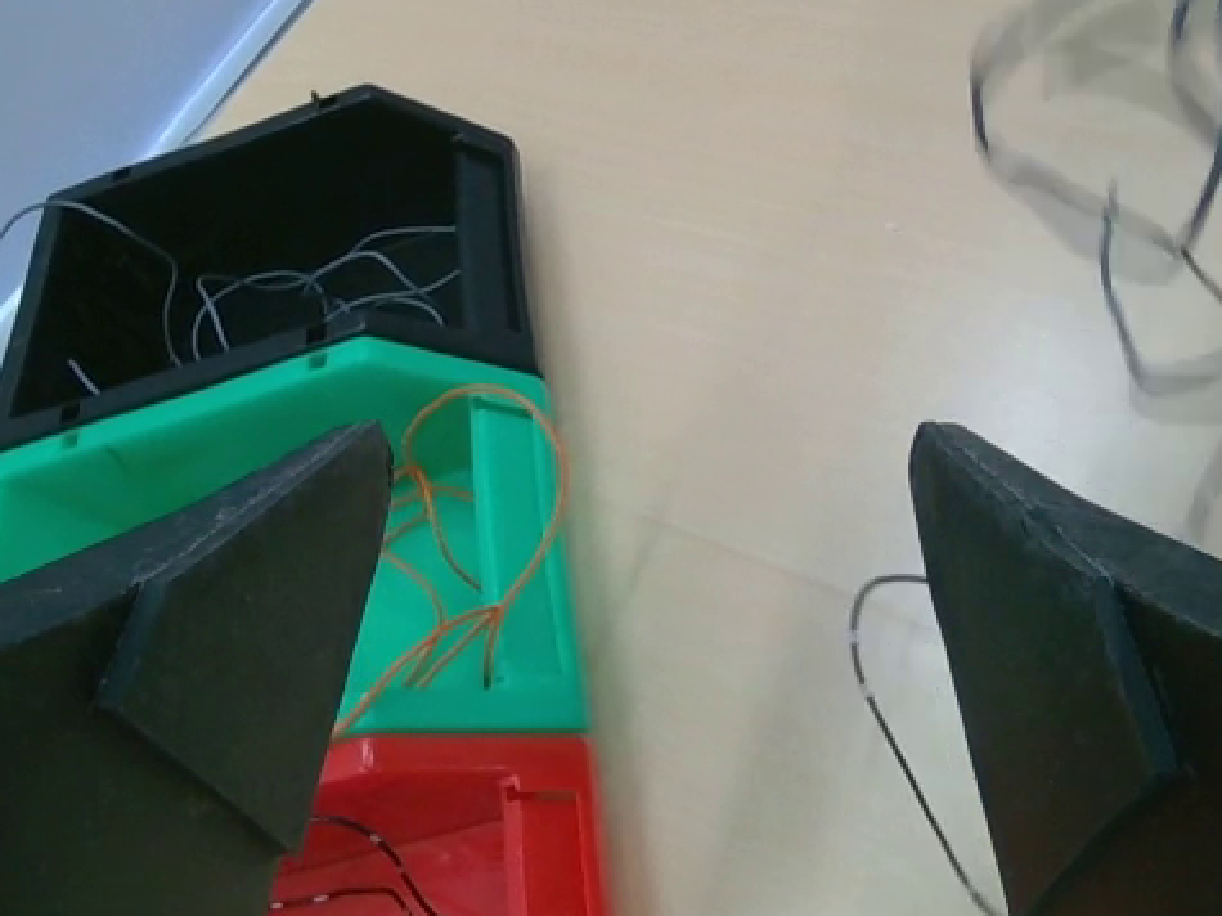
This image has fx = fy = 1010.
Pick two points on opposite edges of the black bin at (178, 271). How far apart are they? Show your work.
Actual size ~ 17.9 cm
Edges: (25, 292), (518, 219)
Apparent size = sqrt((518 - 25)**2 + (292 - 219)**2) = 498 px
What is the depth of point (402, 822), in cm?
27.4
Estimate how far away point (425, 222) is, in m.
0.426
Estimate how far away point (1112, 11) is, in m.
0.412
